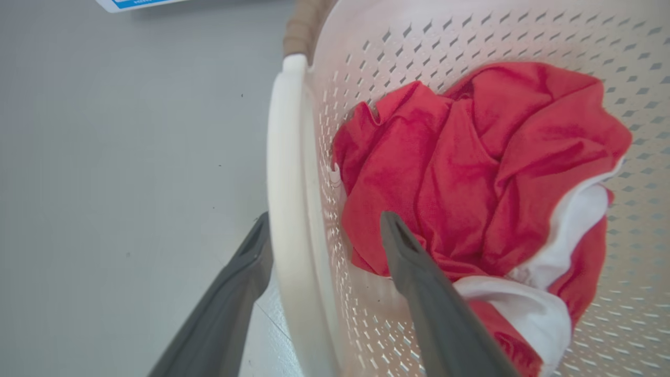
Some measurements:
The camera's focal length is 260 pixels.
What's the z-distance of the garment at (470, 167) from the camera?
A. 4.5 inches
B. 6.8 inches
B. 6.8 inches
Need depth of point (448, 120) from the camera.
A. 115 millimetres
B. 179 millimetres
B. 179 millimetres
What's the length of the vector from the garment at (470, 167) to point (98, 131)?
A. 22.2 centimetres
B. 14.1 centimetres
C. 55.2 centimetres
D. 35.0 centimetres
D. 35.0 centimetres
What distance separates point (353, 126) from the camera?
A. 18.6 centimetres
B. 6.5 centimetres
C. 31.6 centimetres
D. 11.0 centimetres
A. 18.6 centimetres
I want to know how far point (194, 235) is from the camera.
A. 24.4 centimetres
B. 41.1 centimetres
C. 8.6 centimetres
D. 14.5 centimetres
A. 24.4 centimetres
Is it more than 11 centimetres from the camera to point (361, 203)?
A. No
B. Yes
B. Yes
